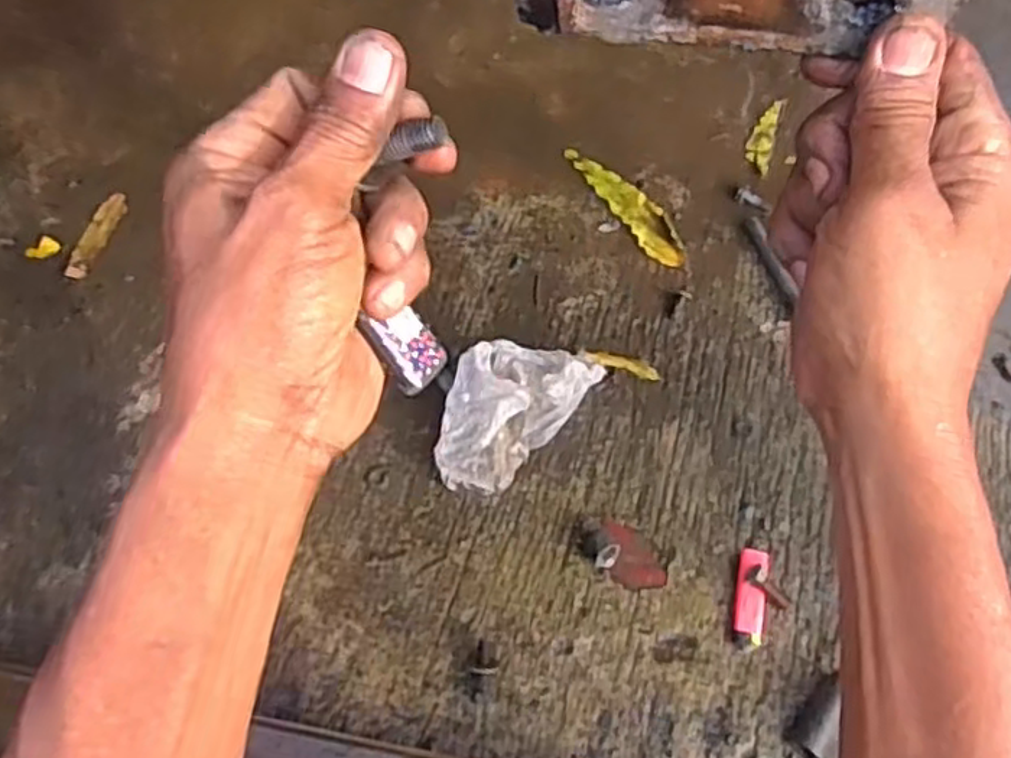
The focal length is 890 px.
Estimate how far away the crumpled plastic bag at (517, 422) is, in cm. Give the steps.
Opposite edges: (513, 342), (479, 497)
Real size ≈ 14.4 cm
Size in pixels = √((513 - 479)² + (497 - 342)²) = 159 px
Depth = focal length × real size / size in pixels = 890 × 14.4 / 159 = 80.6 cm
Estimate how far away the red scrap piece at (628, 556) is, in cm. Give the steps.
Opposite edges: (582, 525), (665, 584)
Real size ≈ 8.6 cm
Size in pixels = √((665 - 582)² + (584 - 525)²) = 102 px
Depth = focal length × real size / size in pixels = 890 × 8.6 / 102 = 75.0 cm
